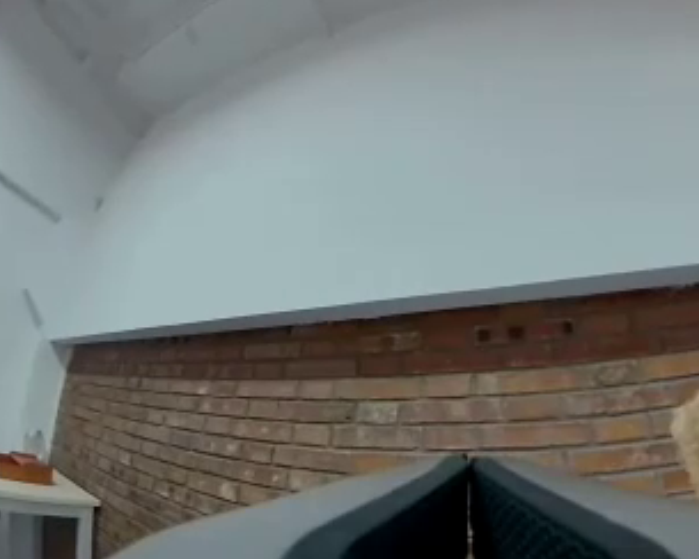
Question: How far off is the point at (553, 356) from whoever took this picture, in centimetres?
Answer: 63.9cm

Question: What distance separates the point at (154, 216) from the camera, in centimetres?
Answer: 163.6cm

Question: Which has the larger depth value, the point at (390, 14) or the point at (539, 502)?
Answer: the point at (390, 14)

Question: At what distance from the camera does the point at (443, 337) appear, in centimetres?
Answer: 79.8cm

